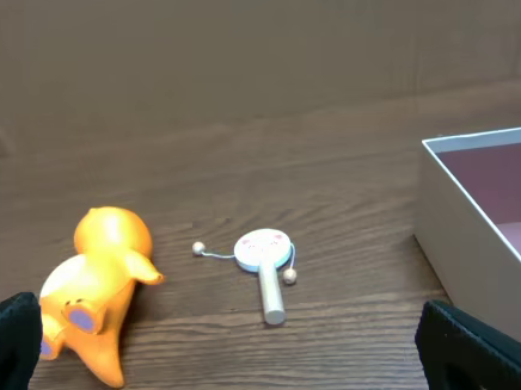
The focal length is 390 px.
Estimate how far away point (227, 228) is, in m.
0.387
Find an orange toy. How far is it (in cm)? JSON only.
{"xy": [89, 288], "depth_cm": 24.7}
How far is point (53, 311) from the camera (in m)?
0.247
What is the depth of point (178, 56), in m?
0.558
